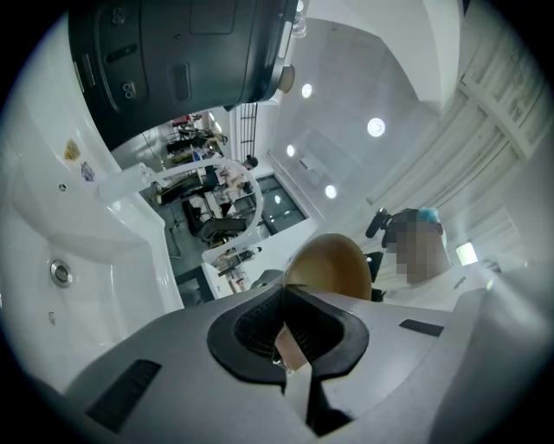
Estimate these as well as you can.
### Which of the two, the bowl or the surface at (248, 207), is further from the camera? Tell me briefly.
The surface at (248, 207) is the more distant one.

